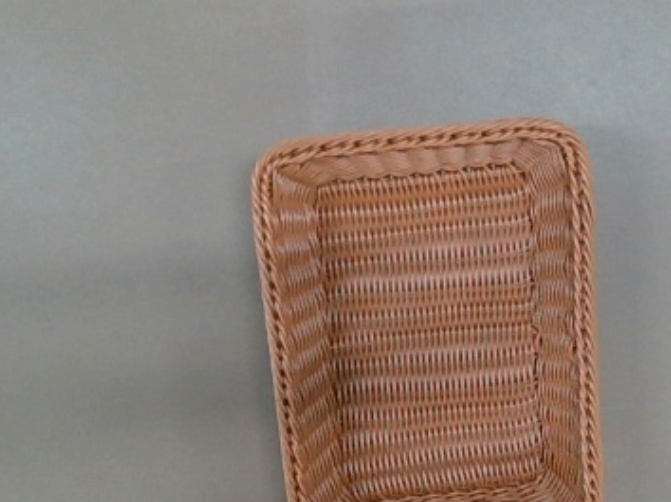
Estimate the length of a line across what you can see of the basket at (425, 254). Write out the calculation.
Physical size ≈ 24.3 cm
Edges: (271, 359), (594, 333)
Size in the image = sqrt((594 - 271)^2 + (359 - 333)^2) = 324 px
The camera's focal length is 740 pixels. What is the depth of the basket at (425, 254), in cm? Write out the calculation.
Distance from the camera = focal length * physical size / size in the image = 740 * 24.3 / 324 = 55.5 cm
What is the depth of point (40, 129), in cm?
58.5
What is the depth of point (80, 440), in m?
0.630
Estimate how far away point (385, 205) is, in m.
0.591
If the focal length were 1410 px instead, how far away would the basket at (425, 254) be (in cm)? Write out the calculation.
Distance from the camera = focal length * physical size / size in the image = 1410 * 24.3 / 324 = 105.8 cm
